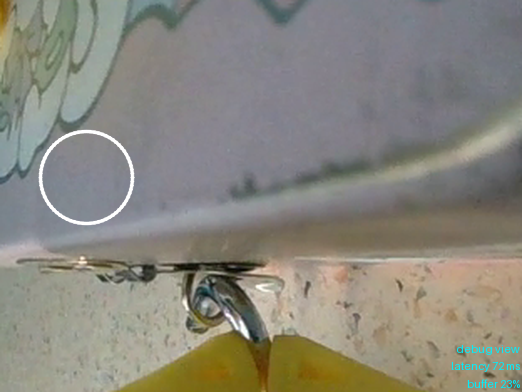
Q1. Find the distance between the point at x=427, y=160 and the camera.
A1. Around 4.0cm

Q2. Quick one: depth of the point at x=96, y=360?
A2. Around 26.2cm

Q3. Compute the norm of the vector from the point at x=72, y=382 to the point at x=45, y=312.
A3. Around 5.7cm

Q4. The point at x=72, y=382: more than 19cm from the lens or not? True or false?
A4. True

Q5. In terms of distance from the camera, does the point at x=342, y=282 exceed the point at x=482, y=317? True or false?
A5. True

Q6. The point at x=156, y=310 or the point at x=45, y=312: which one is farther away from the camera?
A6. The point at x=45, y=312

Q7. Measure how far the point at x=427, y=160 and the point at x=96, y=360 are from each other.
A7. Around 24.3cm

